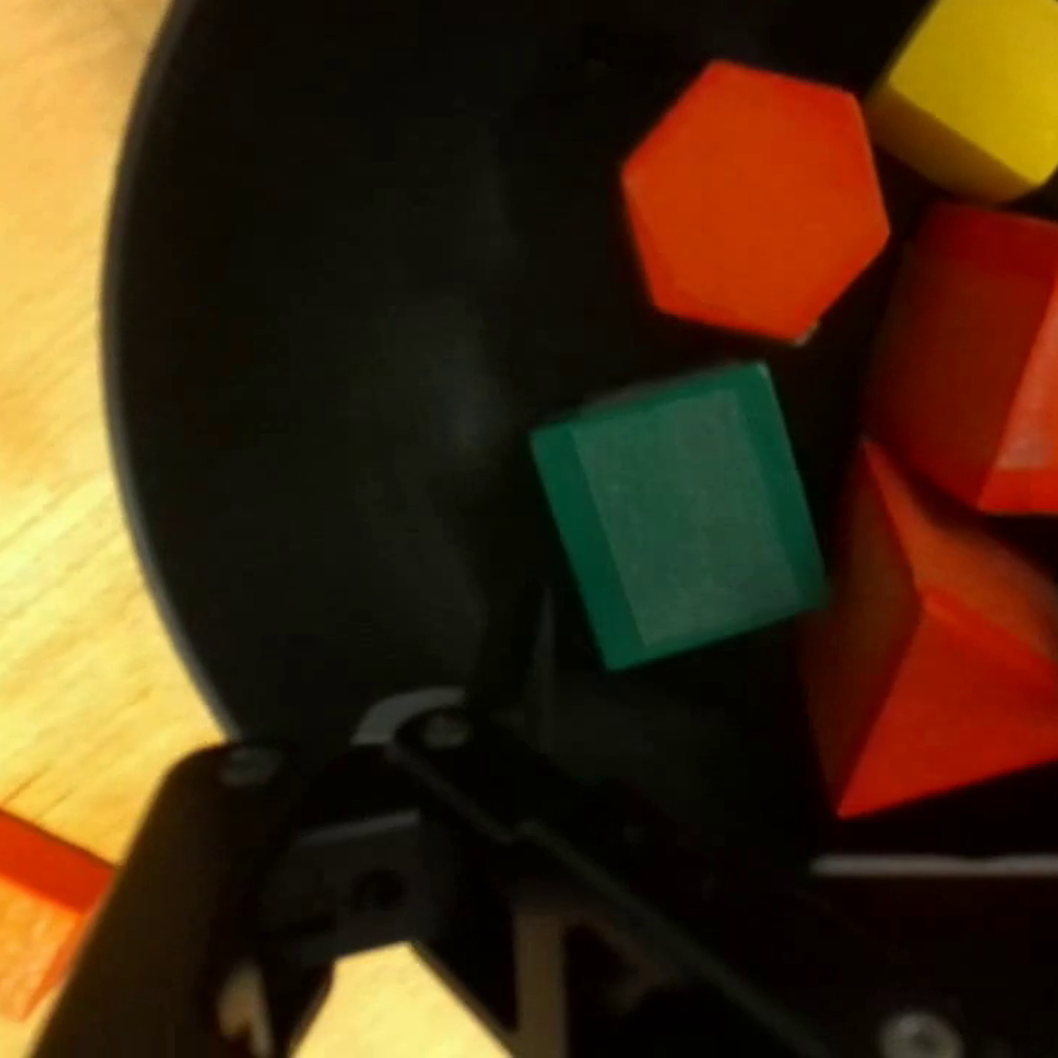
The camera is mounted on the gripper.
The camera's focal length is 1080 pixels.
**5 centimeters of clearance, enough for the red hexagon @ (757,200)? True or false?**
true

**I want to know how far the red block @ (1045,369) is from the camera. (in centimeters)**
It's roughly 14.6 centimeters from the lens.

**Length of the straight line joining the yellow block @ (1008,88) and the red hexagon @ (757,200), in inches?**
1.5 inches

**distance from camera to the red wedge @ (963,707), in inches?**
Close to 5.8 inches.

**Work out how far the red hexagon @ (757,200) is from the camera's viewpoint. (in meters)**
That's 0.149 meters.

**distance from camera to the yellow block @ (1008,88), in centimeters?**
About 15.0 centimeters from the camera.

